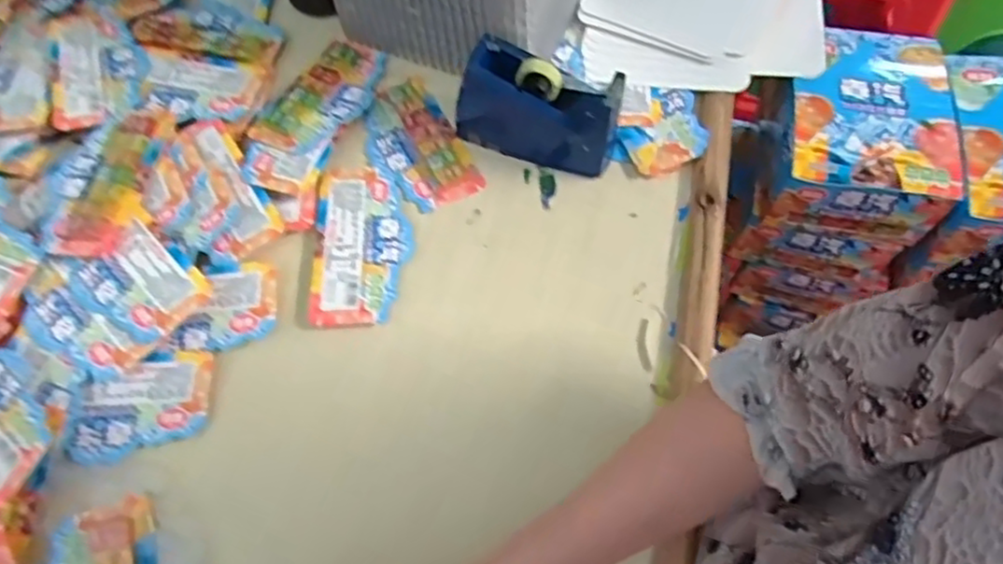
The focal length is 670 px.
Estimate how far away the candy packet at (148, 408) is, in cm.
49.3
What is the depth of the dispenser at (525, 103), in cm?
56.9
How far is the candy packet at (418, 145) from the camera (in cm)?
60.2
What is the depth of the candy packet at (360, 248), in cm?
55.4
